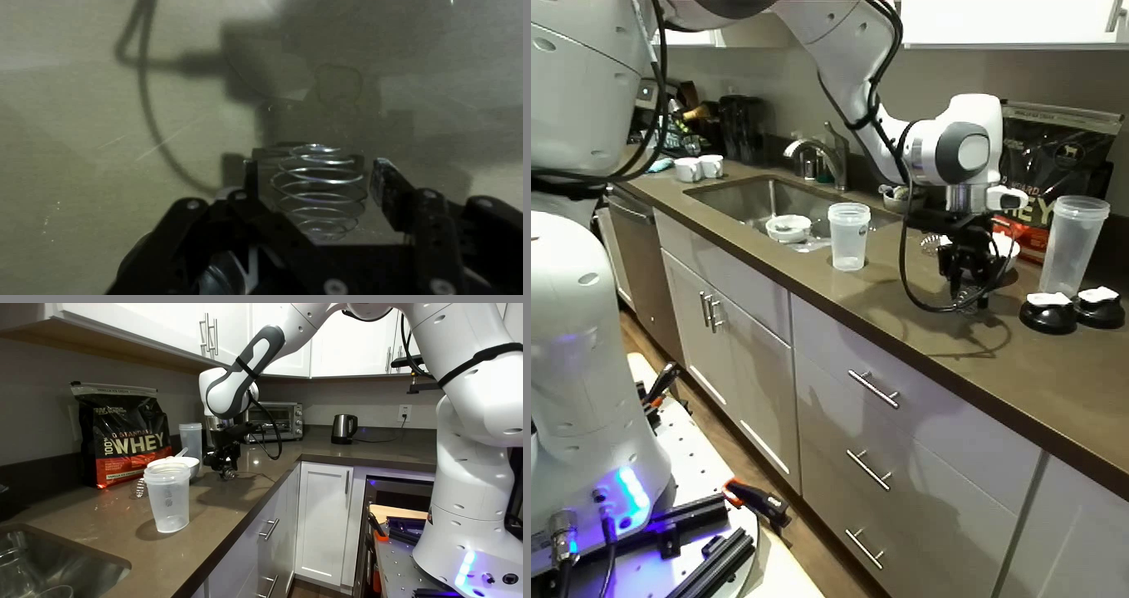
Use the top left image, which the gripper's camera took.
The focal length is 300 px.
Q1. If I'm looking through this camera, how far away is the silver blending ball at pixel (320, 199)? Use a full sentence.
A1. The silver blending ball at pixel (320, 199) is at a depth of 0.192 m.

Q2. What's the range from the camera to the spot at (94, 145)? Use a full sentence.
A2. The camera's distance to the spot at (94, 145) comes out to 0.209 m.

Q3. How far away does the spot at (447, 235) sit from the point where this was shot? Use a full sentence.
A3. The spot at (447, 235) lies at roughly 0.092 m from the camera.

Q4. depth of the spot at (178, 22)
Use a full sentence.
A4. From the viewpoint of this photo, the spot at (178, 22) is 0.171 m away.

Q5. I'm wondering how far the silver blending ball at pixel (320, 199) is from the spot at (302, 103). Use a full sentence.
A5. The vector from the spot at (302, 103) to the silver blending ball at pixel (320, 199) has a length of 0.063 m.

